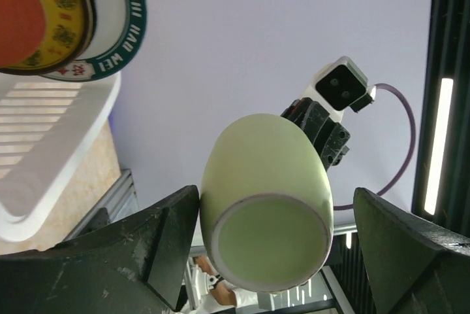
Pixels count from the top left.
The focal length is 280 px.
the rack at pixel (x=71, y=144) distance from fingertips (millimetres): 241
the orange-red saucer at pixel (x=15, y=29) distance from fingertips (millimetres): 325
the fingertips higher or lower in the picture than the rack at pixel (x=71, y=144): lower
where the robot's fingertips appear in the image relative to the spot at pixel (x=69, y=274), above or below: above
